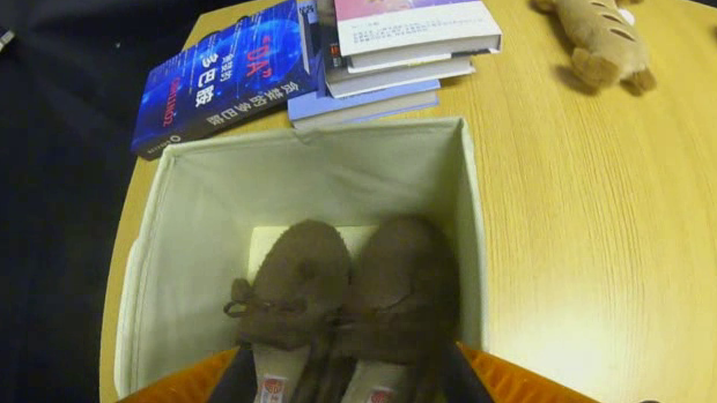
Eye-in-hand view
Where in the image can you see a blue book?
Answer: (221, 79)
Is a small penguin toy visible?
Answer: no
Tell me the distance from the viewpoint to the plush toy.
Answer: 33.9 cm
